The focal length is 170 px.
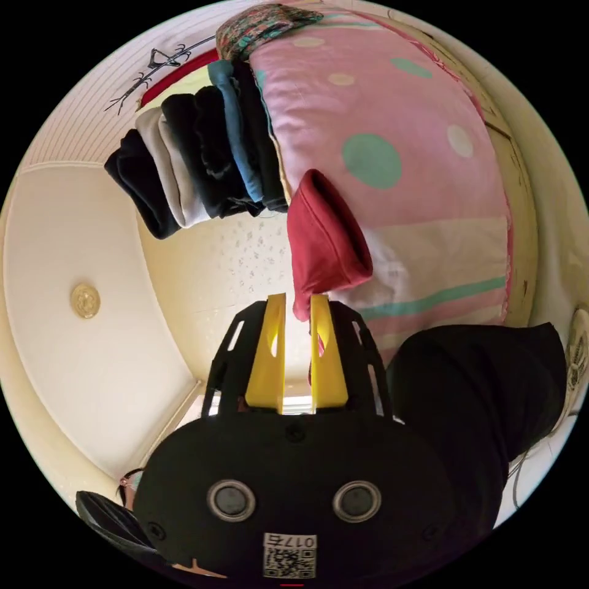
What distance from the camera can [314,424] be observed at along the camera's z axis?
47 mm

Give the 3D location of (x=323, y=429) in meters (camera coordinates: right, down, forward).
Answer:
(0.010, 0.041, 0.045)

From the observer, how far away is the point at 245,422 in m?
0.047

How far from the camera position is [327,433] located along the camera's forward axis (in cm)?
4.4

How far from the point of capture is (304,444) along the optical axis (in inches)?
1.62

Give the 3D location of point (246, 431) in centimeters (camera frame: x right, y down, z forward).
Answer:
(-1.5, 4.2, 4.4)

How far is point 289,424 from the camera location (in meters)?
0.047

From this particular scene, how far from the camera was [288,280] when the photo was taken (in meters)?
1.965

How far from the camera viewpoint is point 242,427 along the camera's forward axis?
0.149ft

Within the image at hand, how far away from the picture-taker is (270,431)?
45 millimetres

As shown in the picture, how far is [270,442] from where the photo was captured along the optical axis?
4.2cm
